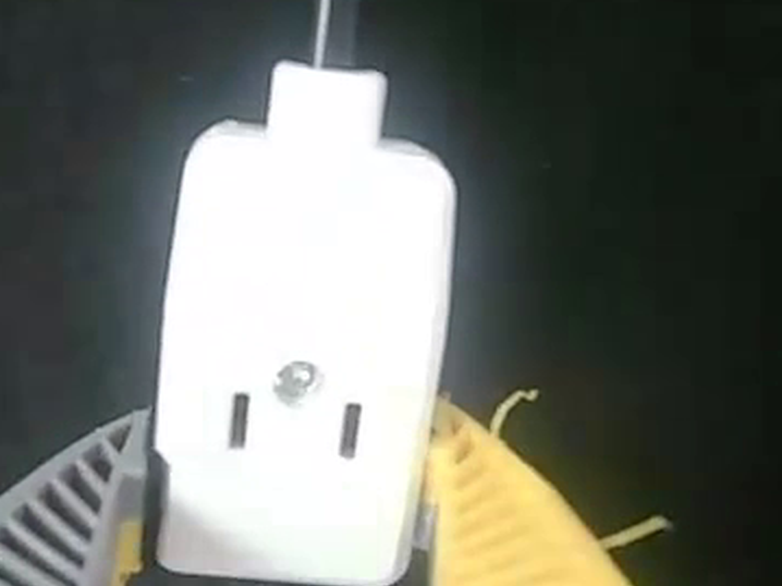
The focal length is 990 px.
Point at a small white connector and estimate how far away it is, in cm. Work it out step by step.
Position in the image: (310, 277)
Edges: (277, 580), (332, 71)
Size in the image = sqrt((332 - 277)^2 + (580 - 71)^2) = 512 px
Actual size: about 5.9 cm
Depth = focal length * actual size / size in the image = 990 * 5.9 / 512 = 11.4 cm
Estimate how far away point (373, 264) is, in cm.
11.3
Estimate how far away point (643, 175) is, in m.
0.144
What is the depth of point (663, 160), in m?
0.144
